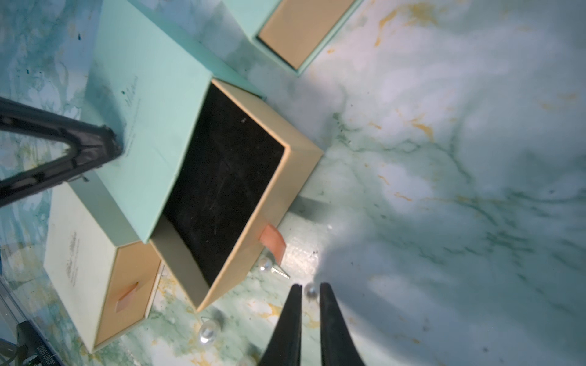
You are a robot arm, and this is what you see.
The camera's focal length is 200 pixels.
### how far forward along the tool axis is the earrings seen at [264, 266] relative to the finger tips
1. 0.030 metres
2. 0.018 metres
2.

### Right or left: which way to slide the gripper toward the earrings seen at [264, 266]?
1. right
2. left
2.

